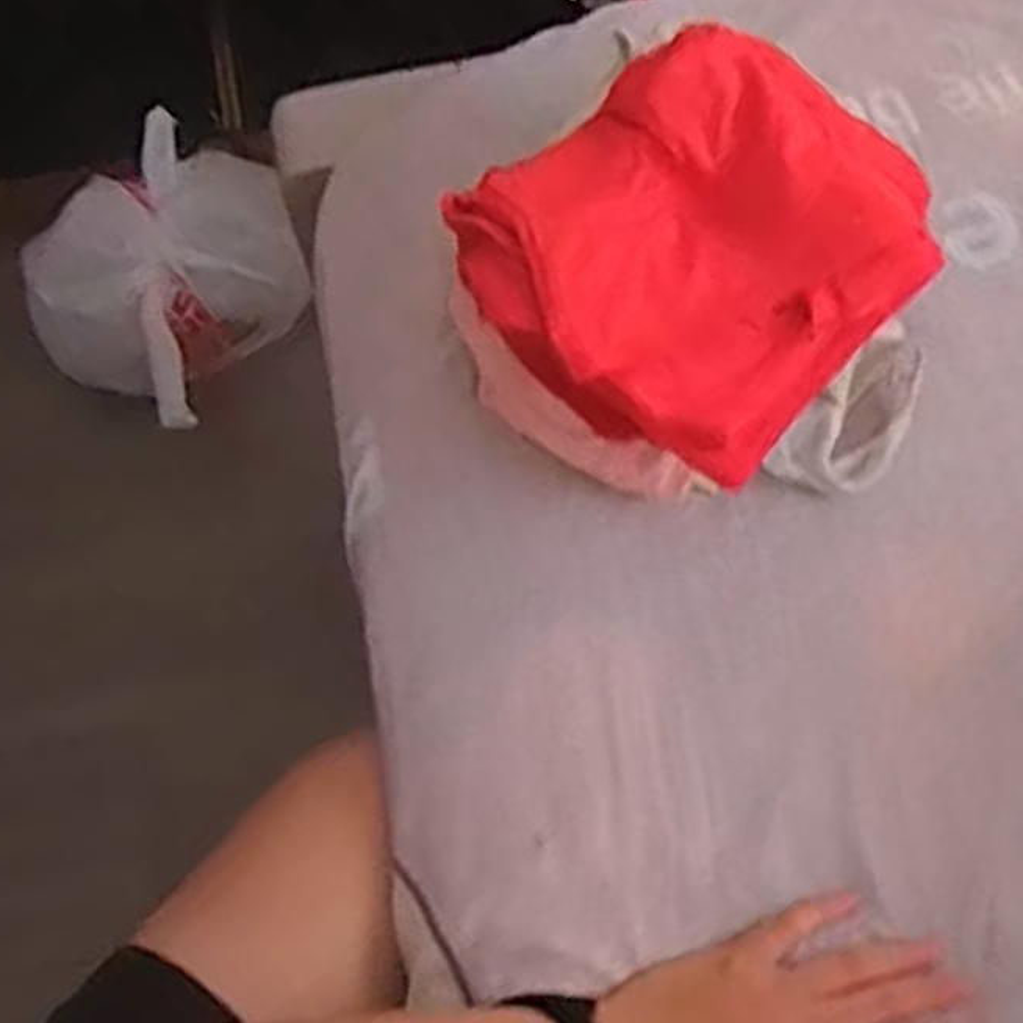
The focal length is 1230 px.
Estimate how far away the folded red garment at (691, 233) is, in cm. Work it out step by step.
Endpoints: (818, 81), (513, 430)
True size ≈ 20.1 cm
Apparent size = √((818 - 513)² + (430 - 81)²) = 463 px
Depth = focal length × true size / apparent size = 1230 × 20.1 / 463 = 53.4 cm
